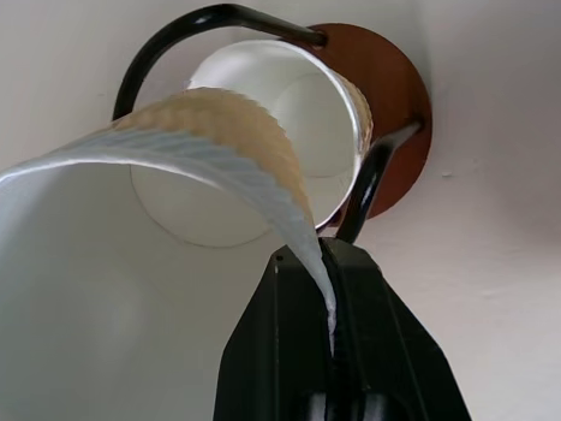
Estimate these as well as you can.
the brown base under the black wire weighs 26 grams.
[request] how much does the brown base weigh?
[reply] the brown base weighs 26 grams.
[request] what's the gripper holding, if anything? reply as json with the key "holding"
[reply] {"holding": "paper cup"}
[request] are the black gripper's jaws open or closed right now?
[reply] the jaws look closed.
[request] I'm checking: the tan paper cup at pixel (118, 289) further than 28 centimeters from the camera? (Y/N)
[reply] N.
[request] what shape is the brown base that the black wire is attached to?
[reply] a flat round disc
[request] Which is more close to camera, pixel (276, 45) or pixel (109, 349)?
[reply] Of pixel (276, 45) and pixel (109, 349), the one in front from the camera's view is pixel (109, 349).
